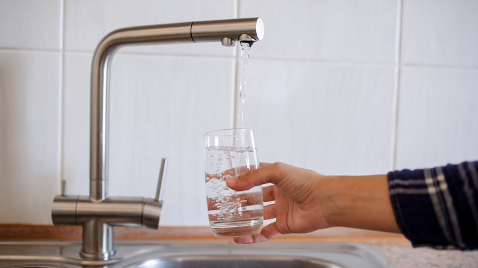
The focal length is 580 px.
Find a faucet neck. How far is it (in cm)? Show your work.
Position in the image: (146, 38)
Endpoints: (89, 162), (258, 18)
Size in pixels = sqrt((258 - 89)**2 + (162 - 18)**2) = 222 px
True size ~ 30.9 cm
Distance from the camera = focal length * true size / size in pixels = 580 * 30.9 / 222 = 80.7 cm
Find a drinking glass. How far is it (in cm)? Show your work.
Position in the image: (221, 196)
Endpoints: (226, 130), (237, 235)
Size in pixels = sqrt((237 - 226)**2 + (235 - 130)**2) = 106 px
True size ~ 12.8 cm
Distance from the camera = focal length * true size / size in pixels = 580 * 12.8 / 106 = 70.0 cm
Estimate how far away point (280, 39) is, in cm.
98.7
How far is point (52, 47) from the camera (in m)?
0.95
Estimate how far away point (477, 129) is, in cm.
103.5
